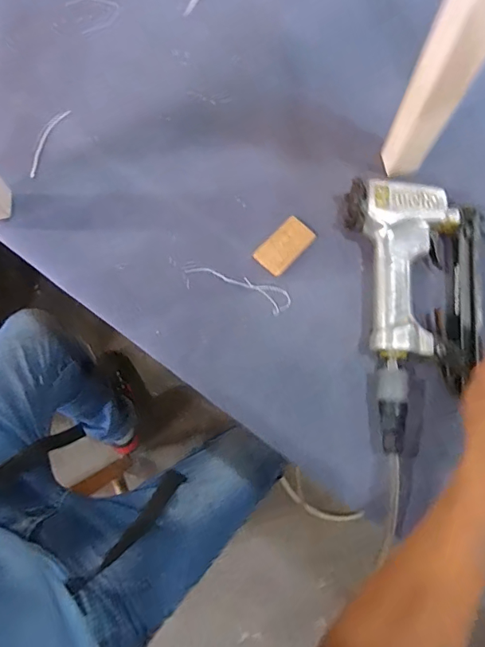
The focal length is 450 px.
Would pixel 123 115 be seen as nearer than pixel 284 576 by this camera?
Yes

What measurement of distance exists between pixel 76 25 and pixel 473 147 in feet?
1.61

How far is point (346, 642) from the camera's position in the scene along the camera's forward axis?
13.03 inches

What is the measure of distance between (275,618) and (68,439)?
66.2 cm

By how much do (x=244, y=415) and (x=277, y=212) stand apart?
209 millimetres

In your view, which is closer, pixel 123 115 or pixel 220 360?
pixel 220 360

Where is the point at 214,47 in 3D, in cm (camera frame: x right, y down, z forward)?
(-3.3, -33.0, 52.6)

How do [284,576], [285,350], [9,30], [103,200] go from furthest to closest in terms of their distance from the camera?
[284,576] → [9,30] → [103,200] → [285,350]

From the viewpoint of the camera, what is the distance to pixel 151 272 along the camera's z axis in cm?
45.8

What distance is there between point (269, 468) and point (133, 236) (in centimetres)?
40.1

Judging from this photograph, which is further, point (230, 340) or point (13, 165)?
point (13, 165)

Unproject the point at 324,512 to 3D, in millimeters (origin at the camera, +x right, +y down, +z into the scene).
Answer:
(201, 457, 1118)

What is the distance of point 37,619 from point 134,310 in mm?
267

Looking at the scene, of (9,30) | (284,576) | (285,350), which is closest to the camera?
(285,350)

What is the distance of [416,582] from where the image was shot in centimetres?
32.4

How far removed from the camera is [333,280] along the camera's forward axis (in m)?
0.45

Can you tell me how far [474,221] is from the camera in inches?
17.62

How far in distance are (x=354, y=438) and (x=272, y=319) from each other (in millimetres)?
134

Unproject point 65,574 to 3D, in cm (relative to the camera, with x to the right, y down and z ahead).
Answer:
(-20.2, 28.7, 54.1)

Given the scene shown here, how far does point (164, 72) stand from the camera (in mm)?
516

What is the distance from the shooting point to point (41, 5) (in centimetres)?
54.5

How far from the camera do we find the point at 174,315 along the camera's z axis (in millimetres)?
449

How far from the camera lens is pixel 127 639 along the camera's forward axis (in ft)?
1.81
